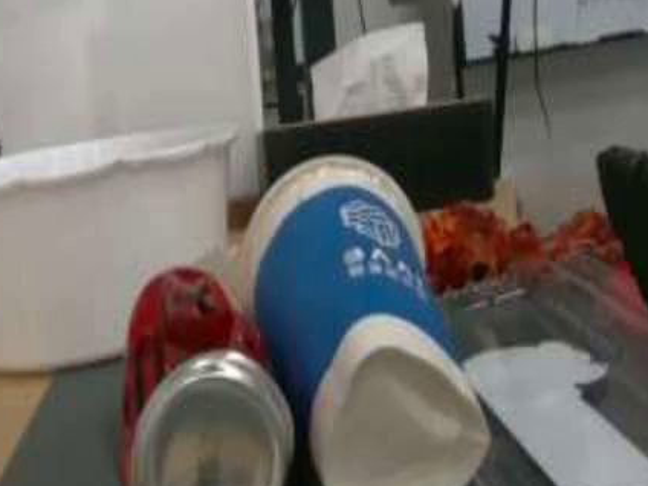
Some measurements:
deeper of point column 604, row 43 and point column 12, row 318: point column 604, row 43
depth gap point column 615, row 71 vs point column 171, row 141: 246 cm
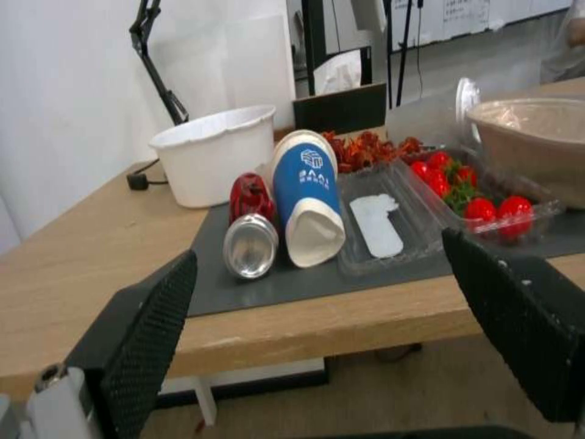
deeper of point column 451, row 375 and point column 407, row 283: point column 451, row 375
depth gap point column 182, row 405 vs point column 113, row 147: 30 cm
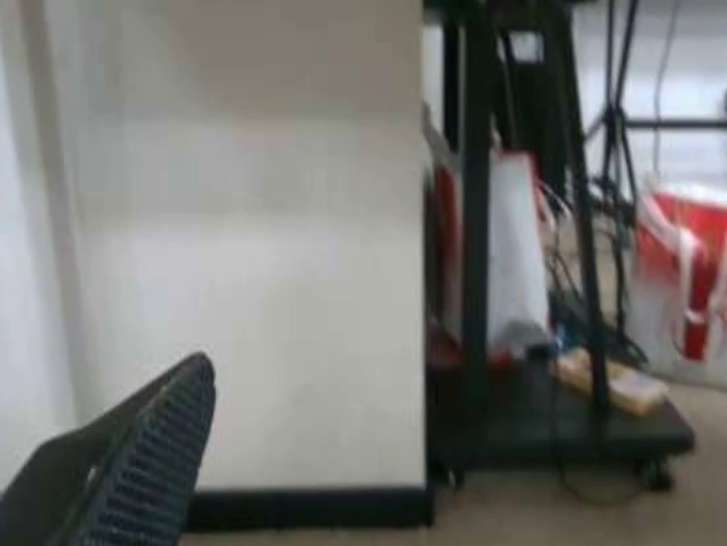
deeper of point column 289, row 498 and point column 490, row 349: point column 490, row 349
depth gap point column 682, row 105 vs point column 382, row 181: 196 cm
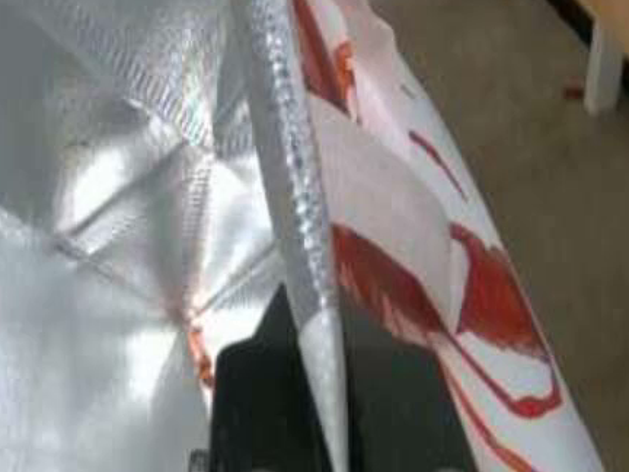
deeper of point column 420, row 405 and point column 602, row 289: point column 602, row 289
